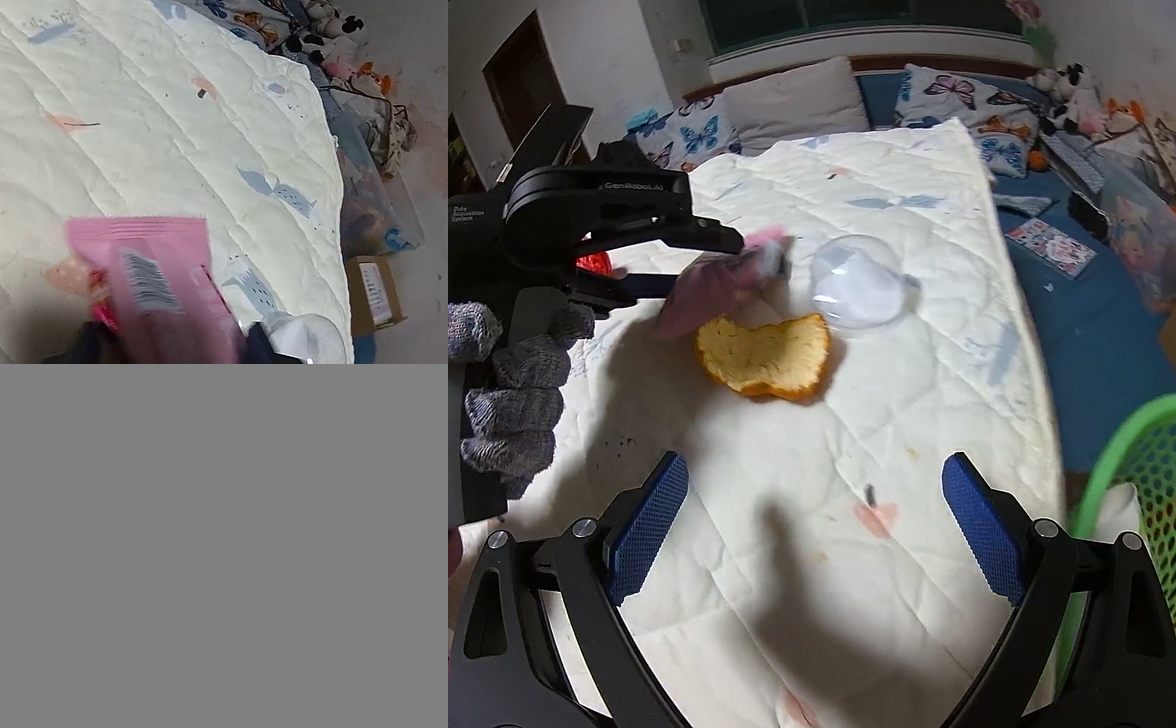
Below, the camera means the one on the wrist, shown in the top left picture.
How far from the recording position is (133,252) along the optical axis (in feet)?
0.400

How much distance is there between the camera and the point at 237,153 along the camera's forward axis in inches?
10.20

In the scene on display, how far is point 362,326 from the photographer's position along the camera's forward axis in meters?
0.726

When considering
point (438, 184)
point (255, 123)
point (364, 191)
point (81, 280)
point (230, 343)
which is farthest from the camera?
point (438, 184)

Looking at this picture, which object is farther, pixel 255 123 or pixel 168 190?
pixel 255 123

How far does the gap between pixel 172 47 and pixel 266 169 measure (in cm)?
13.9

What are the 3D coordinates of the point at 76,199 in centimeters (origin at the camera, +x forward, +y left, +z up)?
(14.5, 7.1, -0.7)

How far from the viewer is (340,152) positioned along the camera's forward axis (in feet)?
3.154

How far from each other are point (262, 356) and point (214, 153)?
0.549 ft

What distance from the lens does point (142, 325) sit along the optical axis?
0.314ft

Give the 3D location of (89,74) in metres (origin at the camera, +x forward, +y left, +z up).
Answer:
(0.200, 0.087, 0.077)

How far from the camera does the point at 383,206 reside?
2.578ft

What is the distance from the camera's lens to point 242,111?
299 mm

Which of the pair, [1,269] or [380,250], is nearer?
[1,269]

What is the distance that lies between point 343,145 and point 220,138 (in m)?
0.798

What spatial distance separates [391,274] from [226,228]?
3.212ft

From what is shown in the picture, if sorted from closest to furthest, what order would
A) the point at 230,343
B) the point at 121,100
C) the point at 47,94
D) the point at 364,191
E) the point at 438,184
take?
the point at 230,343 < the point at 47,94 < the point at 121,100 < the point at 364,191 < the point at 438,184

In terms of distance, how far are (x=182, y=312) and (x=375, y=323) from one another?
0.890 metres

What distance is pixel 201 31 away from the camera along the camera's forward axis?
32.5cm

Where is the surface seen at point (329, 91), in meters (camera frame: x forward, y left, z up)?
(1.180, -0.410, 0.357)

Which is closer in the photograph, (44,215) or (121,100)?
(44,215)

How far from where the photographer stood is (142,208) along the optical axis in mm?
169

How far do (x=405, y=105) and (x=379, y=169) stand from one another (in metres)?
0.313
